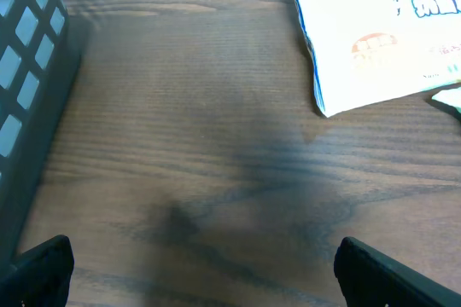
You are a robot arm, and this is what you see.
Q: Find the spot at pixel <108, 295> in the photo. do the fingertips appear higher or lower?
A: higher
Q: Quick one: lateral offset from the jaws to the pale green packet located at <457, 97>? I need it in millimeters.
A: 173 mm right
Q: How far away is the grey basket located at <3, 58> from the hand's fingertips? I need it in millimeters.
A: 161 mm
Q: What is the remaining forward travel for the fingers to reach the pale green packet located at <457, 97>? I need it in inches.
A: 4.5 in
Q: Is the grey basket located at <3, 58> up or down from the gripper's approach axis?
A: up
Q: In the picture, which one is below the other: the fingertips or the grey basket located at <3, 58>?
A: the fingertips
